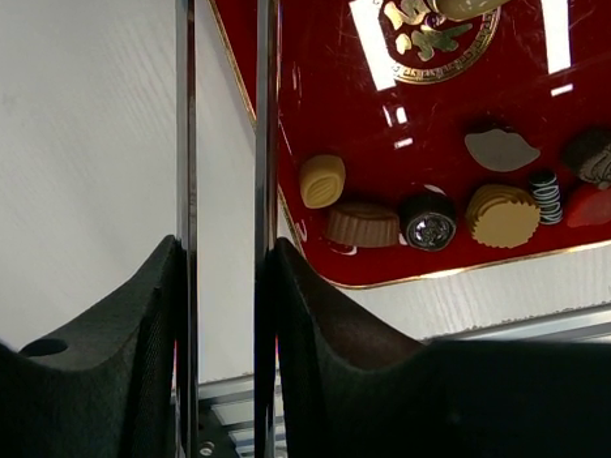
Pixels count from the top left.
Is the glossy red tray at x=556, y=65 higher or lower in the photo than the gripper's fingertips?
Higher.

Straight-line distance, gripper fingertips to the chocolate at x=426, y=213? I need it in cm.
13.0cm.

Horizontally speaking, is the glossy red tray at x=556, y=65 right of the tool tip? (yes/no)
Yes.

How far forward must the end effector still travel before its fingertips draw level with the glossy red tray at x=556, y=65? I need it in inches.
3.7in.

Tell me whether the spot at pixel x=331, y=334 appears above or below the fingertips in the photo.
Below.

